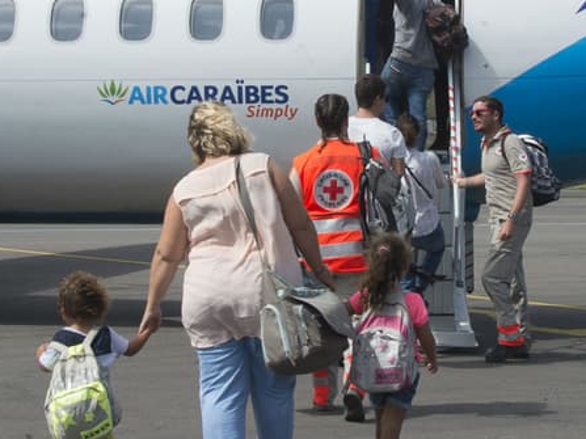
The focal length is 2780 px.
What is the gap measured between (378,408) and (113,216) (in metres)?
14.2

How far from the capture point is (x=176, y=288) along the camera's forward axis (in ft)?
126

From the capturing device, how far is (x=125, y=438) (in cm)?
1751

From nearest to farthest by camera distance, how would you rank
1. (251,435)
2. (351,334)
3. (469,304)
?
1. (351,334)
2. (251,435)
3. (469,304)

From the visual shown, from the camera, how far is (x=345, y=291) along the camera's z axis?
707 inches

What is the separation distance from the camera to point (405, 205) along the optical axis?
19996 millimetres

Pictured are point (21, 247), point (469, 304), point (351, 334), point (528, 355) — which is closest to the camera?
point (351, 334)

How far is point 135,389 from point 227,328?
274 inches

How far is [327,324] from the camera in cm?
1380

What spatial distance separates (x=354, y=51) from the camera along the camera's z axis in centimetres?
2568

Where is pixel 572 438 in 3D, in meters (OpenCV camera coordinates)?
(1.72, 1.35, 17.16)

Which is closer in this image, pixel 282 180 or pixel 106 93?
pixel 282 180

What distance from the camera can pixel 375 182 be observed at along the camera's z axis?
59.3 ft

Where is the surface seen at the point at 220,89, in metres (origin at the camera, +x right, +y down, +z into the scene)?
(-0.68, -1.22, 26.13)

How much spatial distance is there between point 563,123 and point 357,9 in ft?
7.12

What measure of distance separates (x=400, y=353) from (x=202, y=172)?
4.53 ft

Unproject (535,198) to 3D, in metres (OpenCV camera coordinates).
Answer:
(2.06, -0.18, 23.68)

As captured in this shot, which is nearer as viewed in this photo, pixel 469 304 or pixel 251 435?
pixel 251 435

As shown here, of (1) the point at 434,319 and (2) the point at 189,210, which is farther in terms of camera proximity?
(1) the point at 434,319

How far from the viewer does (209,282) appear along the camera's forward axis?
14.1m

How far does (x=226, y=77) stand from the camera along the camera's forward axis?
2610 cm

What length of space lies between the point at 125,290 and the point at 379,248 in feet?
73.7

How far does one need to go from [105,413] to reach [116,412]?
186mm
